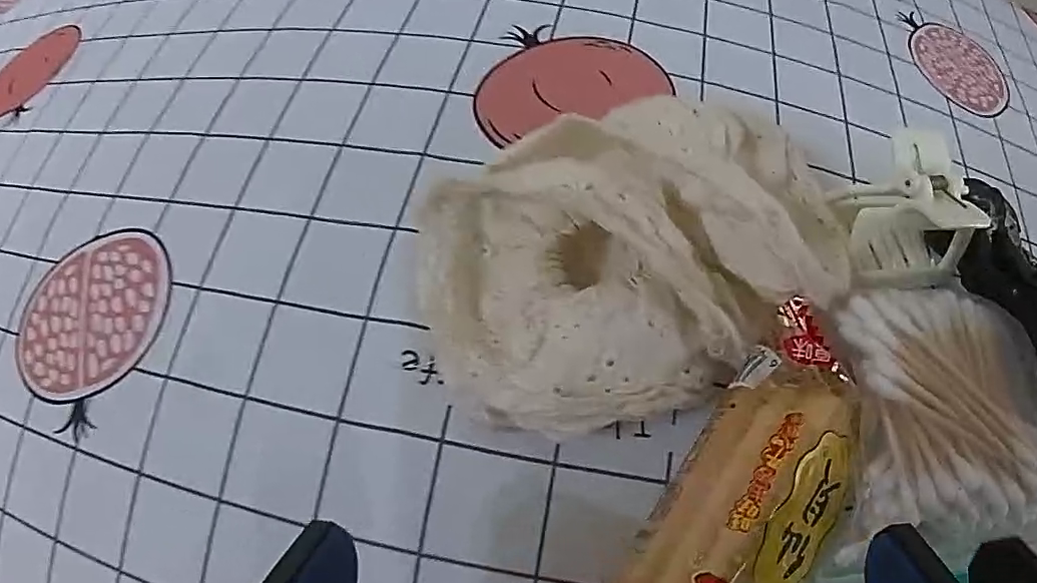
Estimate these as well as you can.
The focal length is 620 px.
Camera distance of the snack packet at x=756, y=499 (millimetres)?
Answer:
approximately 120 mm
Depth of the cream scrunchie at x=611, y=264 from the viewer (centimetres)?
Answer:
approximately 14.2 cm
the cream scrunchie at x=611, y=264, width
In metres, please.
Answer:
approximately 0.074 m
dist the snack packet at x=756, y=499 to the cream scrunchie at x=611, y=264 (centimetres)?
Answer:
approximately 6.2 cm
